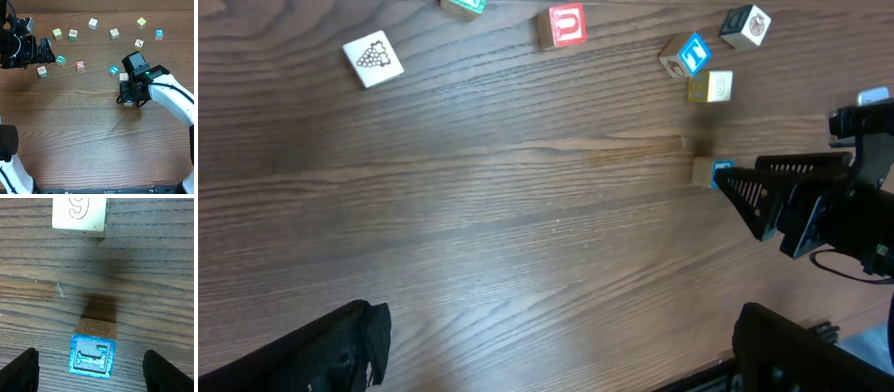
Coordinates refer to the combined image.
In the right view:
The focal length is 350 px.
Prompt: Is the grape-printed cube at x=374, y=58 rightward of where the gripper currently is? (Y/N)
Response: N

Prompt: Would the gripper still be short of the grape-printed cube at x=374, y=58 after advancing 10 centimeters in the direction it points? (Y/N)
Response: Y

Prompt: Tell me whether the hand should shift up or down, as the wrist camera sees it, to point at the grape-printed cube at x=374, y=58. Use a full sentence.
Response: To be aimed dead at the grape-printed cube at x=374, y=58, I should move in my camera view up.

